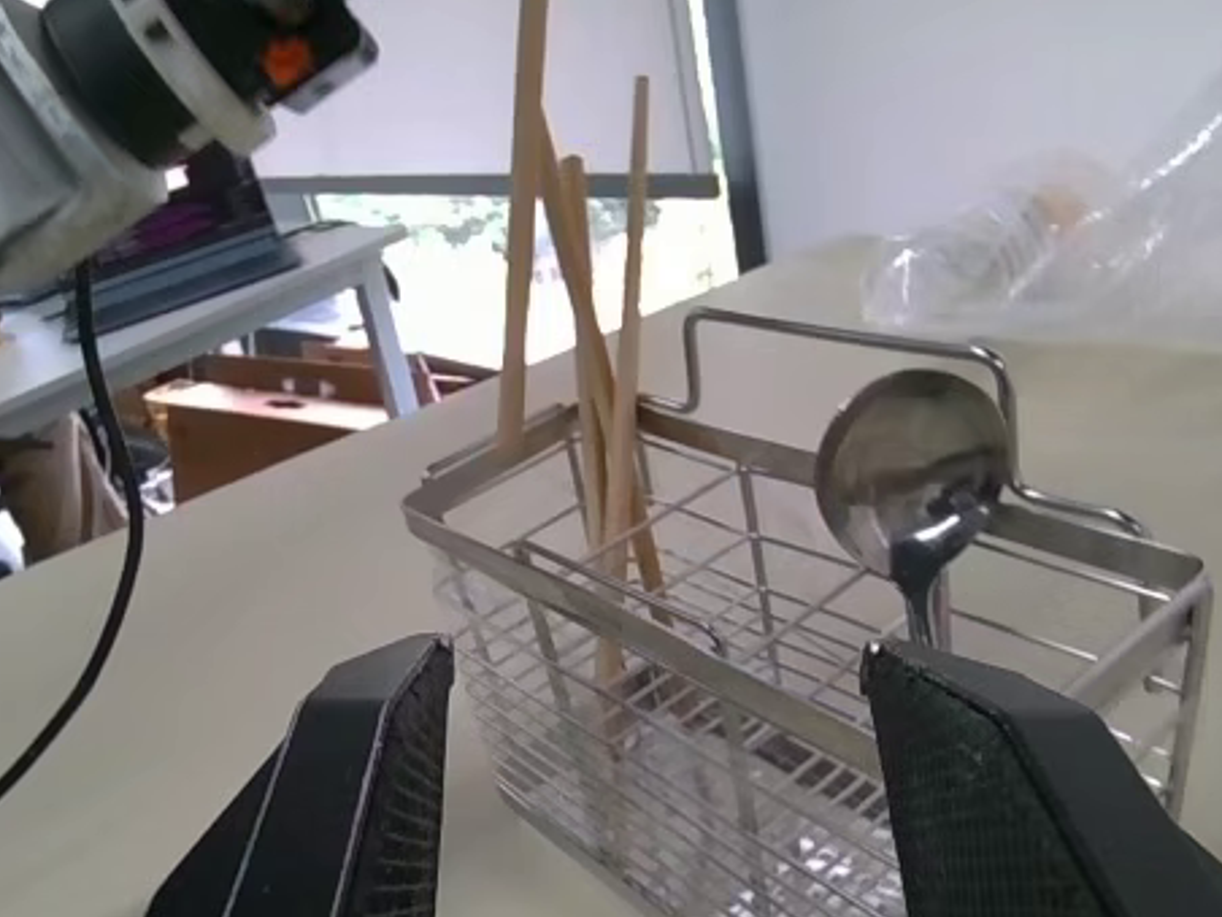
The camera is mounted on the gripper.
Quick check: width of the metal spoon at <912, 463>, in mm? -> 43
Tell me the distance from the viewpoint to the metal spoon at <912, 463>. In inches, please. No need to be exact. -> 10
